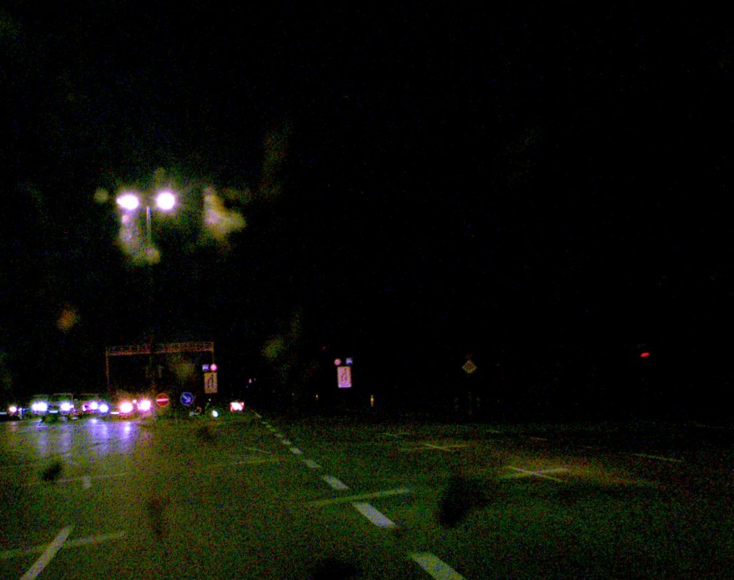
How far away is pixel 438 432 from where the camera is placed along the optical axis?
23.5m

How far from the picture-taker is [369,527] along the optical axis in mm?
7238

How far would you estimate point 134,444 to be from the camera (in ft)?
60.6

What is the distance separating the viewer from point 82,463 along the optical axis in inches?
521

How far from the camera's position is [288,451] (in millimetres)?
16426

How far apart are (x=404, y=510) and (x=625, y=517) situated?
248cm

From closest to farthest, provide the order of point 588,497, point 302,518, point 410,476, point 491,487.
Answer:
point 302,518 < point 588,497 < point 491,487 < point 410,476

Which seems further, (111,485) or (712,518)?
(111,485)

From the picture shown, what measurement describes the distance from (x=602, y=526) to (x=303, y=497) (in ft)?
12.4

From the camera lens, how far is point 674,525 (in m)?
7.82

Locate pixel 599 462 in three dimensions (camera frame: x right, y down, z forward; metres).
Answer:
(4.49, 3.47, 14.23)

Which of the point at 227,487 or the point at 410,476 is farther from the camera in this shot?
the point at 410,476

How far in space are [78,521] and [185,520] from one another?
51.2 inches

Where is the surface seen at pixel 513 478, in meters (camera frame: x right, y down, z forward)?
(2.37, 3.16, 11.63)

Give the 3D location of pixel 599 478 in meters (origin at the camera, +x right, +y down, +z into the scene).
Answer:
(3.72, 3.15, 11.78)

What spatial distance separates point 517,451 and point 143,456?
8.97 meters

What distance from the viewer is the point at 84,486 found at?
9.92 metres

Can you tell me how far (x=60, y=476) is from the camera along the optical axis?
1116 centimetres

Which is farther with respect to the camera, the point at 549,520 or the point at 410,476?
the point at 410,476

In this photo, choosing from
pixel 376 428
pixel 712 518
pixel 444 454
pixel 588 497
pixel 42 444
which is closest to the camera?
pixel 712 518

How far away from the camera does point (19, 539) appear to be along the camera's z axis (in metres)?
6.04

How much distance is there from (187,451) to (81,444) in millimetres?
4606

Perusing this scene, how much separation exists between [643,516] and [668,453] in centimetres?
880
